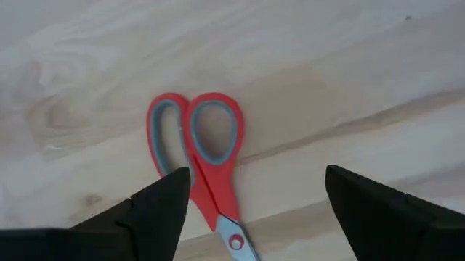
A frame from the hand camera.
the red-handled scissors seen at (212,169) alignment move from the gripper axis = Left by 2.6 centimeters and down by 2.6 centimeters.
